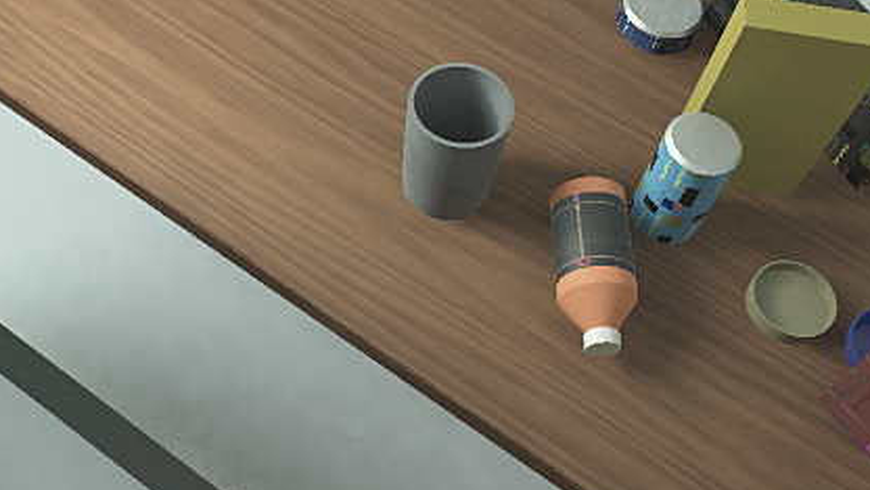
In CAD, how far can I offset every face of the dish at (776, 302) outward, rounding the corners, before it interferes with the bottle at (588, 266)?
Roughly 113 millimetres.
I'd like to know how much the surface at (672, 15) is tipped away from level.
Roughly 0 deg.
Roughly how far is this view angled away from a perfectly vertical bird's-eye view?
Roughly 31 deg.
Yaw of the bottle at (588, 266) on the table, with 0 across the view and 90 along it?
Roughly 89 deg.
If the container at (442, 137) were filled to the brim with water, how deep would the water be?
Roughly 115 millimetres.
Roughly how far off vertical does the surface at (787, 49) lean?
Roughly 0 deg.
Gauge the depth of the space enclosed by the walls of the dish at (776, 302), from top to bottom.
Roughly 13 millimetres.
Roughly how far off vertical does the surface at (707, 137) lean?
Roughly 90 deg.
